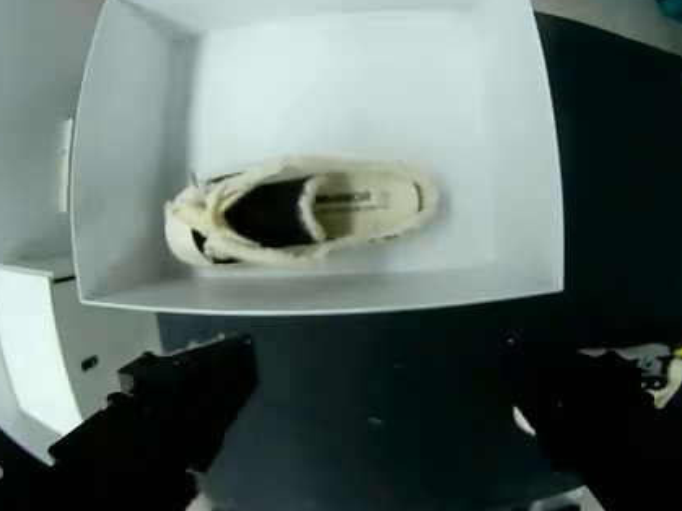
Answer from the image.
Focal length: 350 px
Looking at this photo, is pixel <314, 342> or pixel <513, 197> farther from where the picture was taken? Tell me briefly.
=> Comparing how far pixel <314, 342> and pixel <513, 197> are from the camera, the farther is pixel <314, 342>.
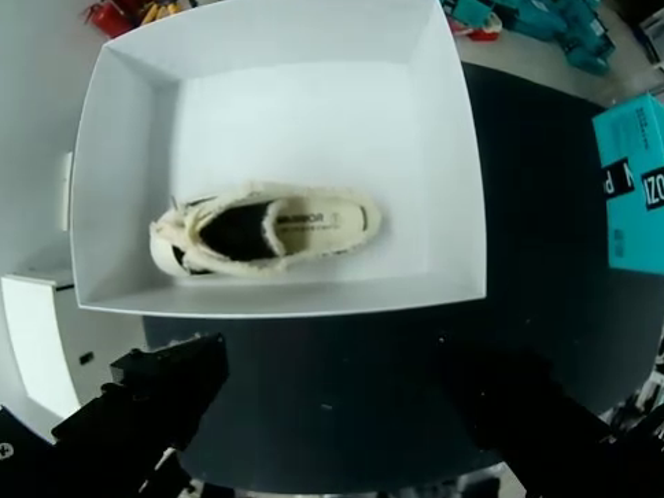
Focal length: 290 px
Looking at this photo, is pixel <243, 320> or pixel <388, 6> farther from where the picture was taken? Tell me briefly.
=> Comparing how far pixel <243, 320> and pixel <388, 6> are from the camera, the farther is pixel <243, 320>.
